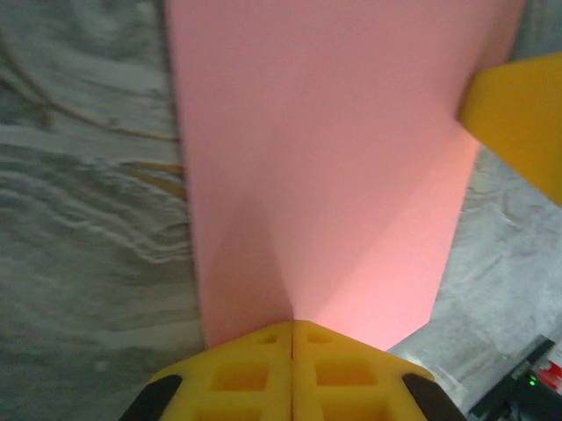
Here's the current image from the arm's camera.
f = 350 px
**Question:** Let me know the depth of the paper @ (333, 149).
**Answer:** 7.5cm.

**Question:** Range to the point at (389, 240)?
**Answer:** 10.6cm.

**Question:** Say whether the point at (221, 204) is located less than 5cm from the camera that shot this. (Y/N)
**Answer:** N.

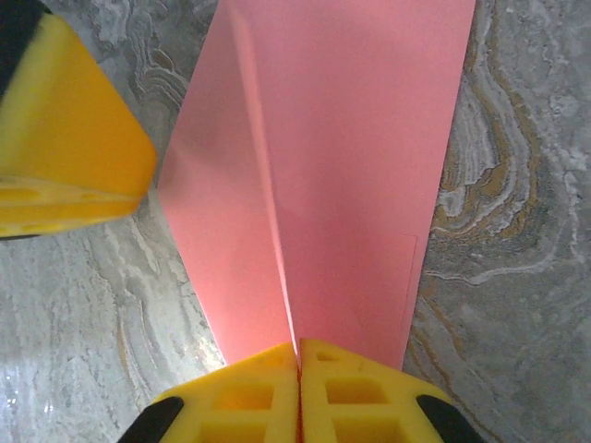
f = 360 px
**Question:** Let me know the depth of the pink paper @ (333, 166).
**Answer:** 11.3cm.

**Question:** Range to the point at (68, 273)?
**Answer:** 14.3cm.

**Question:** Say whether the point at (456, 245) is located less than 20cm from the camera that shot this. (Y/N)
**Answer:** Y.

